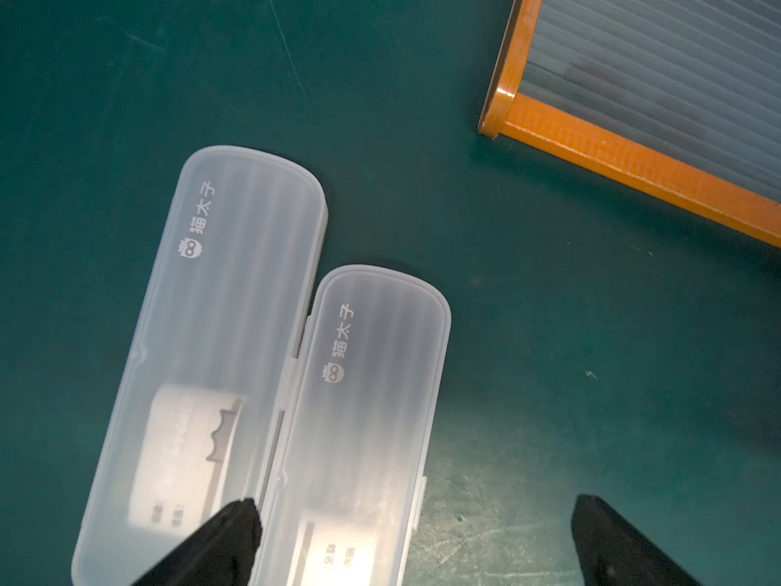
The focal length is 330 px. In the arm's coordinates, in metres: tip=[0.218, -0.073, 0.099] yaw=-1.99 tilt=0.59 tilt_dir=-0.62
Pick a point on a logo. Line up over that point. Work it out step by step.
Logo: at (189, 247)
Going straight down, the gripper lands at: (399, 429)
Offset right in the image ≈ -0.105 m
Offset up in the image ≈ 0.087 m
Image right, in the arm's axes = (cos(yaw), sin(yaw)) = (cos(-1.99), sin(-1.99)) = (-0.407, -0.913)
Image up, in the arm's axes = (-sin(yaw), cos(yaw)) = (0.913, -0.407)
Move = offset right × image right + offset up × image up = -0.105 × (-0.407, -0.913) + 0.087 × (0.913, -0.407) = (0.122, 0.060) m
Goal = tip + move = (0.218, -0.073) + (0.122, 0.060) = (0.340, -0.013) m
Distance to move = √(0.122² + 0.060²) = 0.136 m
Lined up already (within 0.02 m)? 0.136 ≥ 0.02, so no
